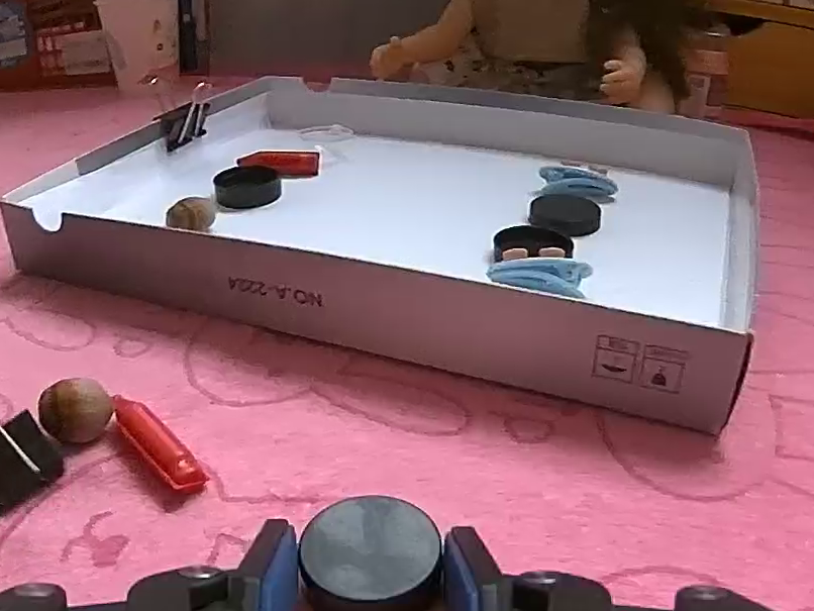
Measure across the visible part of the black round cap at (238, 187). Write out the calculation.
Real span ≈ 3.2 cm
Edges: (214, 189), (280, 185)
Span in the image = sqrt((280 - 214)^2 + (189 - 185)^2) = 66 px
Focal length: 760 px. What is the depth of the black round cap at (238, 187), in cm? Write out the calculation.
Depth = focal length * real span / span in the image = 760 * 3.2 / 66 = 36.8 cm
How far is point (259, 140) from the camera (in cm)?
44.9
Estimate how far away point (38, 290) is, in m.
0.303
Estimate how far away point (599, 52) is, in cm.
44.1
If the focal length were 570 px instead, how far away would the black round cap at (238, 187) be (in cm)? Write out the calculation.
Depth = focal length * real span / span in the image = 570 * 3.2 / 66 = 27.6 cm
